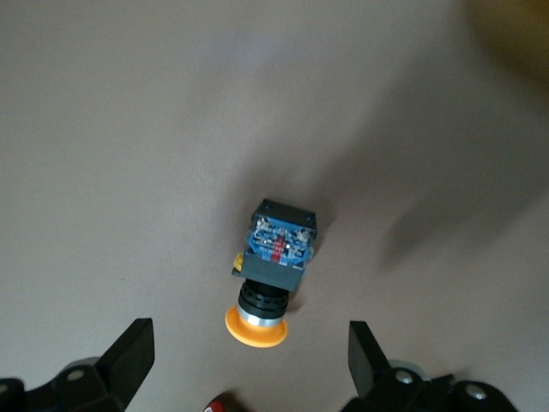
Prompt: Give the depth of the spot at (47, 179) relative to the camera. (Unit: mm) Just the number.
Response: 209

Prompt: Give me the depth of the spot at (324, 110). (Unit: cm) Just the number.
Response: 17.7

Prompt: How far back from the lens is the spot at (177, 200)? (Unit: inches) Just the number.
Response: 8.0

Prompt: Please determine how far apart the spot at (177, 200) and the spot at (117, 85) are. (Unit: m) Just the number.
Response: 0.073

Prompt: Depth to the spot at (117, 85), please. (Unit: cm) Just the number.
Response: 18.6

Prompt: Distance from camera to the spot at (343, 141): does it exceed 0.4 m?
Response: nope

